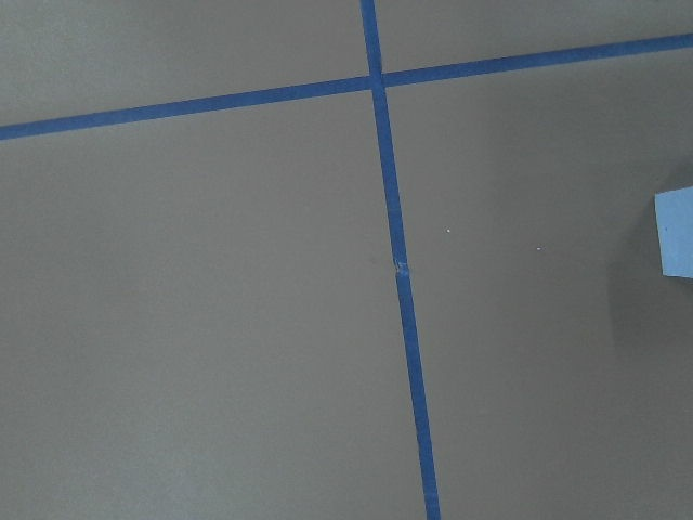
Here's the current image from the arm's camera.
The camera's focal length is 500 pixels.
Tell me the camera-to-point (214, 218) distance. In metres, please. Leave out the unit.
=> 0.369
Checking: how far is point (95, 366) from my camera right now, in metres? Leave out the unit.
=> 0.373
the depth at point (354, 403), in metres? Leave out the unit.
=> 0.370
